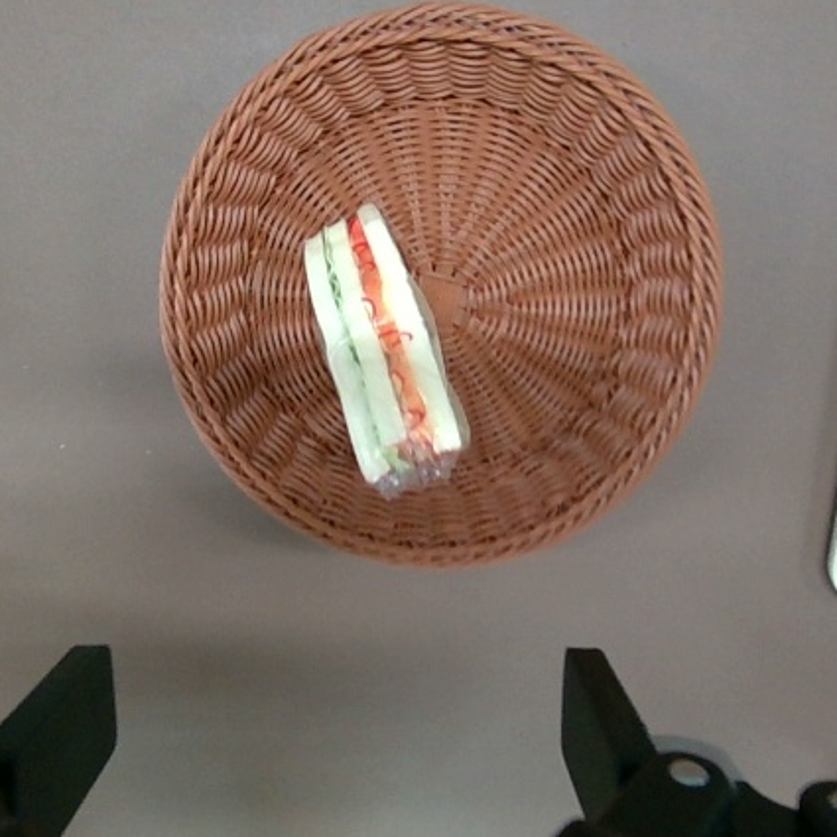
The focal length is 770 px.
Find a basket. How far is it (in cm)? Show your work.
Location: (538, 188)
Opposite edges: (316, 537), (567, 33)
Span in pixels = sqrt((567 - 316)^2 + (537 - 33)^2) = 563 px
Real span ≈ 29.0 cm
Distance = focal length * real span / span in pixels = 770 * 29.0 / 563 = 39.7 cm
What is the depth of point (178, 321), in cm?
39.7
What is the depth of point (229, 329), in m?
0.431
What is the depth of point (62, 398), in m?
0.466
